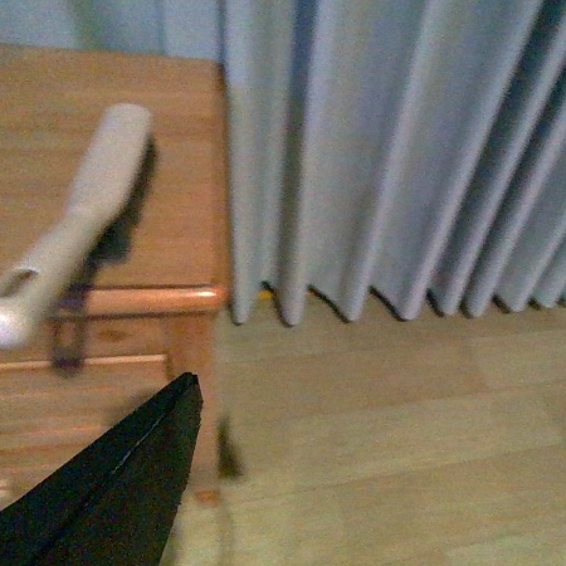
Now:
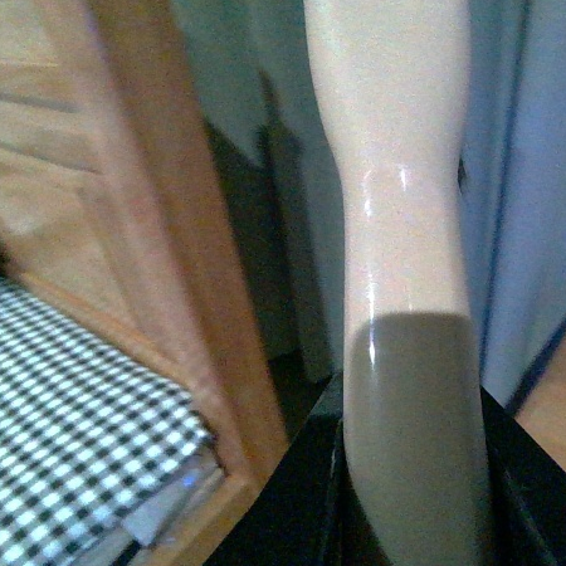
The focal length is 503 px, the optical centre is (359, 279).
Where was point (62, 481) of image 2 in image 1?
out of view
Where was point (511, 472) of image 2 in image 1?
on the gripper
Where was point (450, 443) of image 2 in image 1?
moved
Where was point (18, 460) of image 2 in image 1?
out of view
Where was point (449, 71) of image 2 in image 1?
moved
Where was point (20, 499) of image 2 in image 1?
out of view
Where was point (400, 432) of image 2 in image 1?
moved
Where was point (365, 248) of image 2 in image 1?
moved
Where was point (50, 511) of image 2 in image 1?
out of view
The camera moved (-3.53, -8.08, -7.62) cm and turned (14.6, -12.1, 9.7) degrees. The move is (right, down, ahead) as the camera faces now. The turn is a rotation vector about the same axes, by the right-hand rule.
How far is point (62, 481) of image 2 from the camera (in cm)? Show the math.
Same point in image 1: out of view, so can't triangulate
Depth ≈ 43.3 cm
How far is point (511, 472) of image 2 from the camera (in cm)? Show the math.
Same point in image 1: it moves with the camera, so can't triangulate
Depth ≈ 7.0 cm
